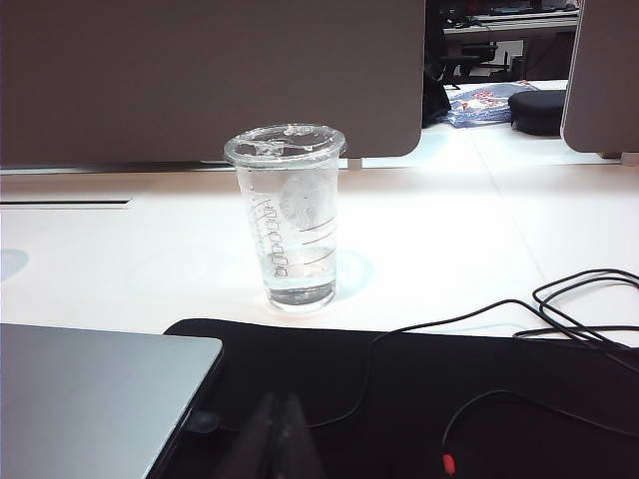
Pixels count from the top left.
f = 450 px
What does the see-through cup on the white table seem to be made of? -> Clear plastic
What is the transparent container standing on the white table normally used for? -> Holding drinks
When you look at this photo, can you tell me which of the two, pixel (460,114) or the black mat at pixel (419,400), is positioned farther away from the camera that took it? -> Comparing how far pixel (460,114) and the black mat at pixel (419,400) are from the camera, the farther is pixel (460,114).
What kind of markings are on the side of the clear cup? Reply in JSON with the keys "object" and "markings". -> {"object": "clear cup", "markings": "short lines and a column of small printed shapes"}
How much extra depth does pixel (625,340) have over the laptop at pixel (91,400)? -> Measured from the camera, pixel (625,340) sits behind the laptop at pixel (91,400) by 5.5 cm.
